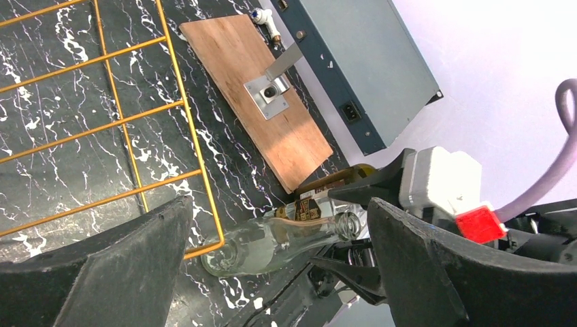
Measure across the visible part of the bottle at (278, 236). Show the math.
True size ≈ 6.4 cm
Opposite edges: (273, 217), (286, 263)
Size in pixels = sqrt((286 - 273)^2 + (263 - 217)^2) = 48 px
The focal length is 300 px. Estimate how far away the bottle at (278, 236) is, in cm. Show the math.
Depth = focal length * true size / size in pixels = 300 * 6.4 / 48 = 40.0 cm
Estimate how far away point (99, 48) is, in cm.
50.5
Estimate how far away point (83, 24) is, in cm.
50.0
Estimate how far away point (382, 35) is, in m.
0.51
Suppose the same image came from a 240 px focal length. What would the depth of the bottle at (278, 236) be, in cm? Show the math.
Depth = focal length * true size / size in pixels = 240 * 6.4 / 48 = 32.0 cm
